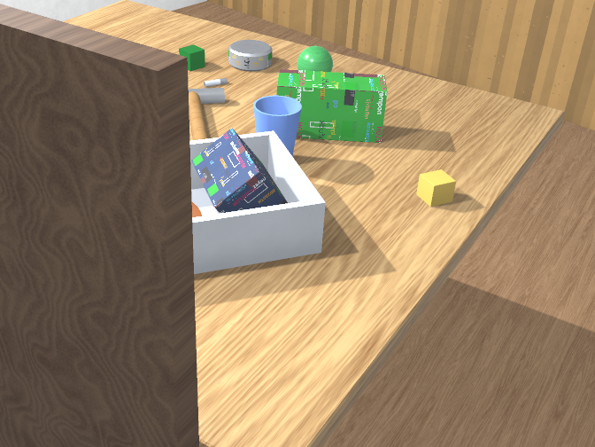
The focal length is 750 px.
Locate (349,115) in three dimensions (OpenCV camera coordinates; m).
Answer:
(0.082, -0.171, 1.196)

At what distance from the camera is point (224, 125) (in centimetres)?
124.7

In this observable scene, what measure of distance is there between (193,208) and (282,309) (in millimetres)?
213

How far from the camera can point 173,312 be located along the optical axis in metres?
0.389

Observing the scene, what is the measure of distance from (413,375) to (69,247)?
5.548ft

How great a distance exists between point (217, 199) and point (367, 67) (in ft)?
2.197

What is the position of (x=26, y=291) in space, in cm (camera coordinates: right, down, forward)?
(-16.7, 4.2, 45.6)

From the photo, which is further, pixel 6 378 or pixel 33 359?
pixel 6 378

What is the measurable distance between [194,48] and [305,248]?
647mm

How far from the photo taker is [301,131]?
121.4 cm

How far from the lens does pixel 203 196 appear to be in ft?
3.453

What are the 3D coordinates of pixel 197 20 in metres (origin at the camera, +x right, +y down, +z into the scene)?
(-0.225, -0.453, 1.675)

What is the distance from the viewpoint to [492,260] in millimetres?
2453

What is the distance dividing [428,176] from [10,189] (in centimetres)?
73.9

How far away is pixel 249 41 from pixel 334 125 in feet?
1.234

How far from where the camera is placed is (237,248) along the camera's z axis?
911mm

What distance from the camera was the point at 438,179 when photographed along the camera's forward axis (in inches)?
41.79

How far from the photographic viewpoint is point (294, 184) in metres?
0.988

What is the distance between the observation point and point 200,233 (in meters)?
0.879
